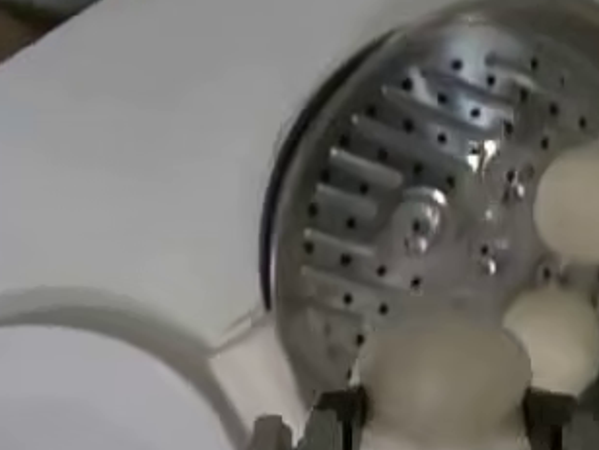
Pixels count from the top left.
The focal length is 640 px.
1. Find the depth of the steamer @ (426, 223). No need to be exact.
Depth: 40 cm.
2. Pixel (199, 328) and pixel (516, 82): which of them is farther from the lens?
Pixel (199, 328) is more distant.
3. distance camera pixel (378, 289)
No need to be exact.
Close to 40 cm.
